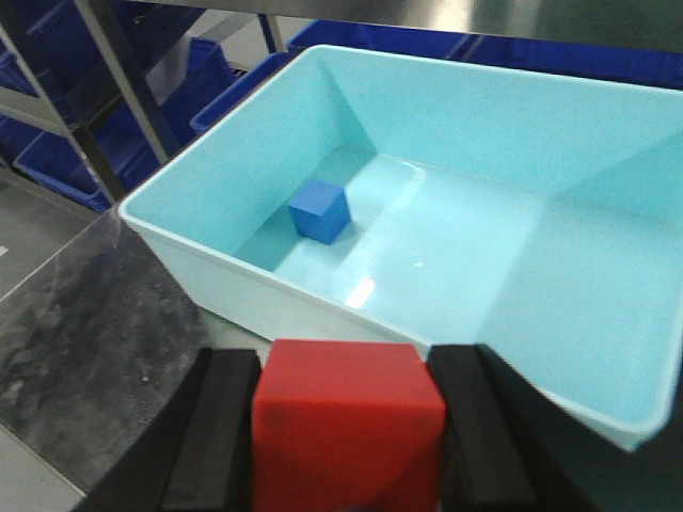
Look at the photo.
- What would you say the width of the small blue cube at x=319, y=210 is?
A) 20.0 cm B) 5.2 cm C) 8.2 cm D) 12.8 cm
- B
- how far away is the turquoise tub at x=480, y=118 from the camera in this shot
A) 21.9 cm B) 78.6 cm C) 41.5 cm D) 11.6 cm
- C
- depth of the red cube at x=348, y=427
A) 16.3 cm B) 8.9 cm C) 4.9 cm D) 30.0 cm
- B
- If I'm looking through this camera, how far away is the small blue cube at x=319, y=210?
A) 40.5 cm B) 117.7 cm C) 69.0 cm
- A
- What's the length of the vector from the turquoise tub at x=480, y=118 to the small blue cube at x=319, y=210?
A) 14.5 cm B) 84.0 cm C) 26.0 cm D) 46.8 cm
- A
